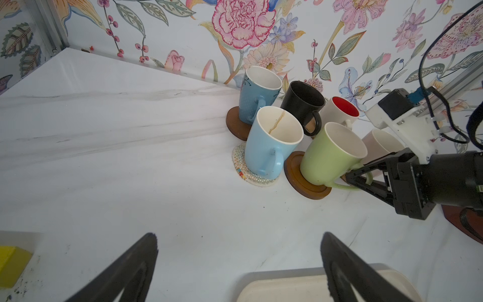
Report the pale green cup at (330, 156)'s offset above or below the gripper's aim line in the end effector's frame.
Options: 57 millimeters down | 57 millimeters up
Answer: 57 millimeters down
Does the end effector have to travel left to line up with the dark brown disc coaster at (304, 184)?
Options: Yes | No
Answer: No
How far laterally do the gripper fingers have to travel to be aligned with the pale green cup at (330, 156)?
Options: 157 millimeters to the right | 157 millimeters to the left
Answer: 157 millimeters to the right
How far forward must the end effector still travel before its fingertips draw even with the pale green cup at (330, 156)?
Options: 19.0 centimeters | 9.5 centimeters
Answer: 19.0 centimeters
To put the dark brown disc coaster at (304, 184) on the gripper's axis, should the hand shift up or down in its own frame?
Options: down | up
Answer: down
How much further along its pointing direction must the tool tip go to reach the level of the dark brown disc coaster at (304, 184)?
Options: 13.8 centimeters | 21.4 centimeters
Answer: 21.4 centimeters
